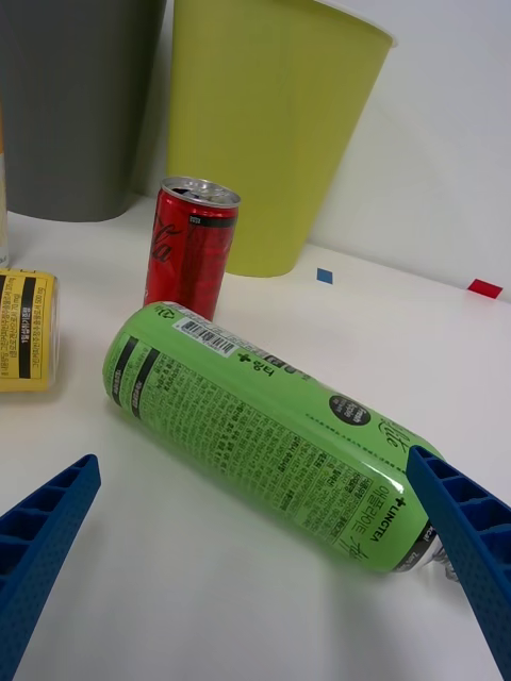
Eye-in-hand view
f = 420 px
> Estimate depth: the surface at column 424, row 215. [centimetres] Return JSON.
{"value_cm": 54.4}
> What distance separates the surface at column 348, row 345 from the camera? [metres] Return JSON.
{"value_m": 0.366}
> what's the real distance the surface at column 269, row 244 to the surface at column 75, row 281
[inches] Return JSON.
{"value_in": 7.3}
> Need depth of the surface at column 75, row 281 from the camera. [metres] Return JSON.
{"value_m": 0.336}
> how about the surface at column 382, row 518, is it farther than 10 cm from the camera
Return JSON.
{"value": true}
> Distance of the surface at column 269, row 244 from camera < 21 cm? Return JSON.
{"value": false}
